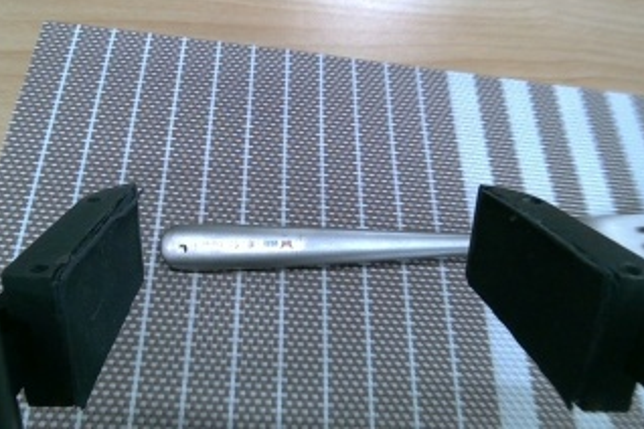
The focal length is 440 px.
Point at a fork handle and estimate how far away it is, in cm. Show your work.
Pixel: (199, 247)
Edge pixels: (315, 229), (315, 264)
Span in pixels = 264 − 229 = 35 px
True span ≈ 1.0 cm
Depth = focal length × true span / span in pixels = 440 × 1.0 / 35 = 12.6 cm
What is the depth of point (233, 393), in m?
0.118
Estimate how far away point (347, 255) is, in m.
0.134
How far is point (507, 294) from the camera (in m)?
0.084
